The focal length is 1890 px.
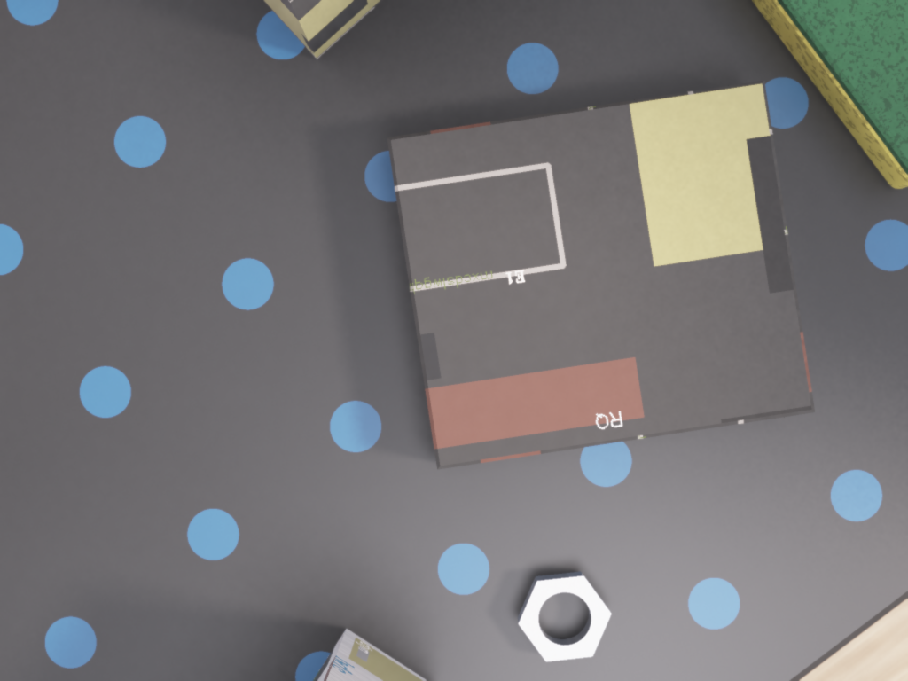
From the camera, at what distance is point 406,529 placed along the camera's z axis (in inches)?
18.20

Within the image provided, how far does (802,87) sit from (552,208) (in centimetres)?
7.5

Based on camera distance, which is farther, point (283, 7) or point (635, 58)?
point (635, 58)

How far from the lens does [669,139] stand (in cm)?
43.6

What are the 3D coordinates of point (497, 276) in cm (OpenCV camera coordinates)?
(1.0, -1.5, 43.6)

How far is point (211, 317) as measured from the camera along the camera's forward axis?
0.462 m

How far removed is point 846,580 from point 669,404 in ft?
0.226

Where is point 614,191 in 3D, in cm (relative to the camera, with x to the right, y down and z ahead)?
(3.7, -3.4, 43.6)

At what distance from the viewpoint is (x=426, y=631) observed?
0.462 meters

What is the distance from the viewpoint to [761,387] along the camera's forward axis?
436 millimetres

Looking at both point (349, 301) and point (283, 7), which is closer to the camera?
point (283, 7)

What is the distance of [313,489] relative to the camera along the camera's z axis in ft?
1.517

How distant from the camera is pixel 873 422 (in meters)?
0.462

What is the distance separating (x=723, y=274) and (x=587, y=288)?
3.1cm

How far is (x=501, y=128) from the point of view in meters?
0.436

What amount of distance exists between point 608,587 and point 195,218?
13.5 centimetres
